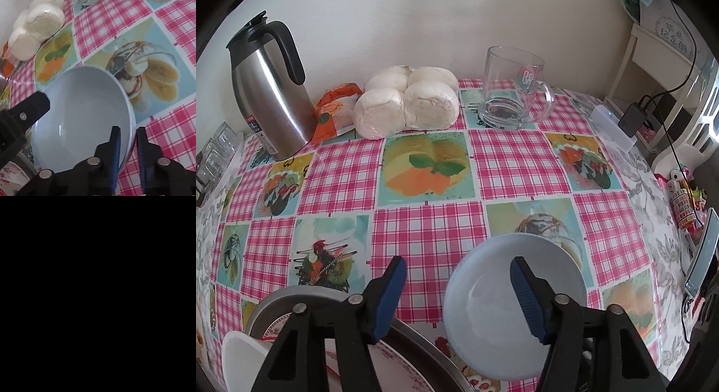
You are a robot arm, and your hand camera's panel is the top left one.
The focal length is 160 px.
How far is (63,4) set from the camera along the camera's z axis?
313 millimetres

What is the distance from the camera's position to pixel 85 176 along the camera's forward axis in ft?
0.228

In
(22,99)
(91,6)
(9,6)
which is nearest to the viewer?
(91,6)

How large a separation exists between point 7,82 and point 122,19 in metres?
0.380

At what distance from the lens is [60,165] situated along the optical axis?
0.504 ft

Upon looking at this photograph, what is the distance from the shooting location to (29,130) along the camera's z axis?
0.880ft

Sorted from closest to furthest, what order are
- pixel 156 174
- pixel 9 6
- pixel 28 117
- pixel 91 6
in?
1. pixel 156 174
2. pixel 28 117
3. pixel 91 6
4. pixel 9 6

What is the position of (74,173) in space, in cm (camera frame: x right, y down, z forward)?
(-1.3, 3.7, 7.2)

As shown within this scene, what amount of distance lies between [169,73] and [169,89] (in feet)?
0.058

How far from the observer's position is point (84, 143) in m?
0.157

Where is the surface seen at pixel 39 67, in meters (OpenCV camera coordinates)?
(-0.120, -0.060, 0.301)

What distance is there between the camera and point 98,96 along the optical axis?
0.504 ft

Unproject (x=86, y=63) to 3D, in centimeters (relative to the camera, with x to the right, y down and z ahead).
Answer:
(-1.8, -4.9, 22.2)

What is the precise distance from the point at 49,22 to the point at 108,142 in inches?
10.68

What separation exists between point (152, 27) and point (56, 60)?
17.2 centimetres

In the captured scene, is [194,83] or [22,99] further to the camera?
[22,99]

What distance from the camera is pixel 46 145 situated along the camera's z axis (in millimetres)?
161

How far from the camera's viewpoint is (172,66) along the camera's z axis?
0.145 meters

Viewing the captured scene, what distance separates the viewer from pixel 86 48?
22.9cm

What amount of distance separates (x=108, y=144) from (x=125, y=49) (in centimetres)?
12.8

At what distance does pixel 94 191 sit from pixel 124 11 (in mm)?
225

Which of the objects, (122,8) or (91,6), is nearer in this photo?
(122,8)

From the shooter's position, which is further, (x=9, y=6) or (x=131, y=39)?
(x=9, y=6)
